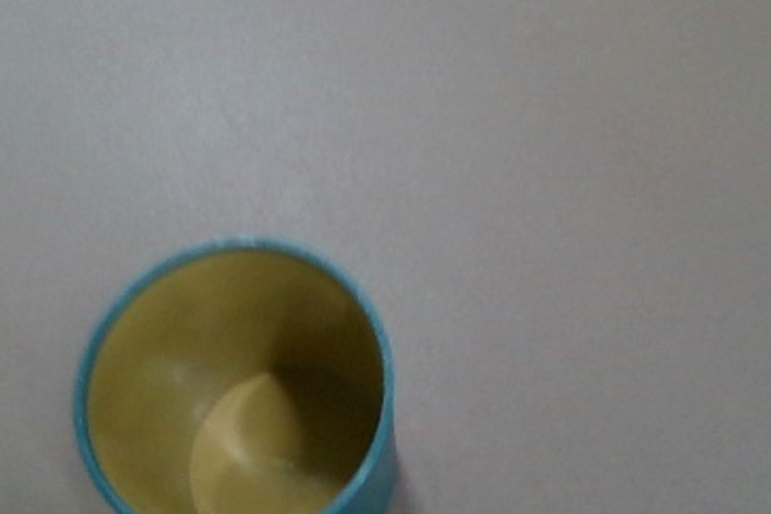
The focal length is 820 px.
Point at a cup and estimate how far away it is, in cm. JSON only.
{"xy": [234, 378], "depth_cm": 29.4}
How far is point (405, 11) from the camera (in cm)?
37.1
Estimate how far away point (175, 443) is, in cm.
27.8
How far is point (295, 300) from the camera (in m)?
0.25
